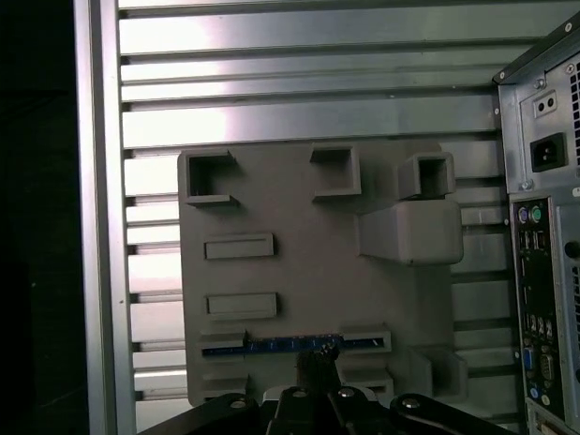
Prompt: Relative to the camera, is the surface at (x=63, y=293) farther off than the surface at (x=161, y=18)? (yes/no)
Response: yes

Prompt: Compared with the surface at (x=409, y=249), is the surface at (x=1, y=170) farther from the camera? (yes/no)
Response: yes

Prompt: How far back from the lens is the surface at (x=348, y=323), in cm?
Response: 29.6 centimetres

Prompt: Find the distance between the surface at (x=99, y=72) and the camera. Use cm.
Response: 30.9 centimetres

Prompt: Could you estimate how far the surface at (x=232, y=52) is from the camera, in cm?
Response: 31.2 centimetres

